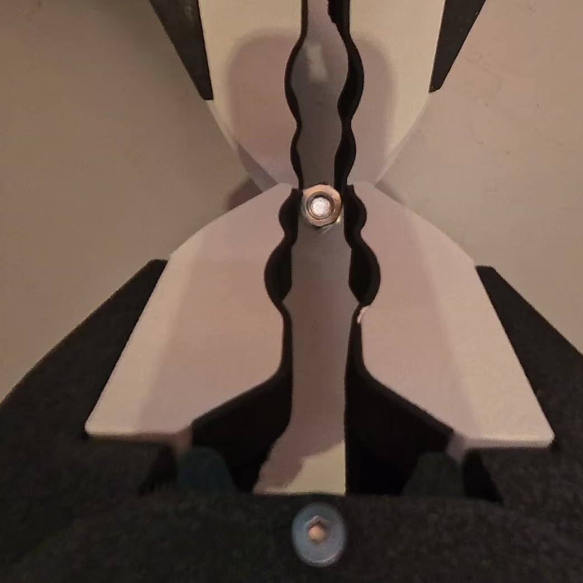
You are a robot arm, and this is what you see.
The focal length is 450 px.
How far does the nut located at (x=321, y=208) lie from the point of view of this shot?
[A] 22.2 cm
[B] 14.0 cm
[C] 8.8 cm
B
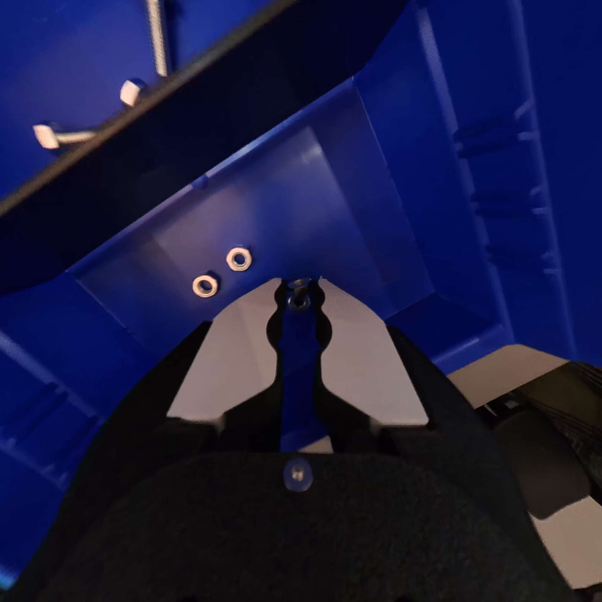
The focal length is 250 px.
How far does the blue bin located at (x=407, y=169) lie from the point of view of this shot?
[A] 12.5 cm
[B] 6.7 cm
A
